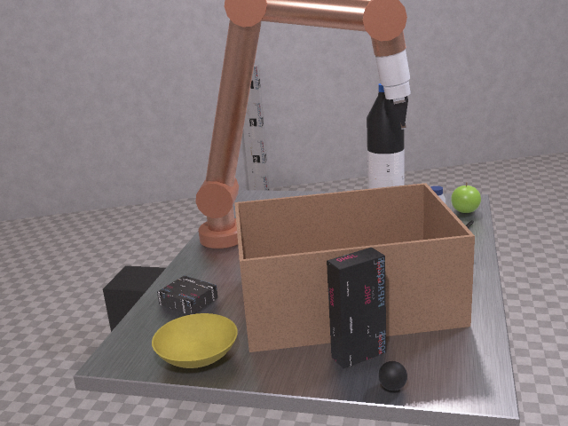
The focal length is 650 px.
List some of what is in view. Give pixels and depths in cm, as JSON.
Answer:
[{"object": "box", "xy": [187, 295], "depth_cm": 121.9}, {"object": "bottle", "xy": [384, 145], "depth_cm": 151.5}, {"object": "ball", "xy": [392, 375], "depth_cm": 94.3}]

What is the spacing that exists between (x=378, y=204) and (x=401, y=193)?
0.05 m

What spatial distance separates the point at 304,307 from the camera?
1.06 metres

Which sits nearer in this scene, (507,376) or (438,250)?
(507,376)

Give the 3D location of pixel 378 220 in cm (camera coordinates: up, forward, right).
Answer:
(-1.5, 129.6, 18.9)

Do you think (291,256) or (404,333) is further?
(404,333)

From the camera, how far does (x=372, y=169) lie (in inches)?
61.27

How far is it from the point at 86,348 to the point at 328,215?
1877 millimetres

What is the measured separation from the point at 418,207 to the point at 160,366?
1.929ft

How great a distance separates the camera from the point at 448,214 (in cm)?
114.4

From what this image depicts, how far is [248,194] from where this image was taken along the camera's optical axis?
177.9 centimetres

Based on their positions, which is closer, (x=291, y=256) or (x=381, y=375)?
(x=381, y=375)

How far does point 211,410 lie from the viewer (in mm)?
2360

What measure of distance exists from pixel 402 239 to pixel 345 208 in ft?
0.46

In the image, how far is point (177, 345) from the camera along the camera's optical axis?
3.622 ft

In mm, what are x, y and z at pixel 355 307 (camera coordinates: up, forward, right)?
(-145, 993, 109)

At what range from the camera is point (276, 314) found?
1.06 metres

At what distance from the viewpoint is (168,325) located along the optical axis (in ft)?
3.65
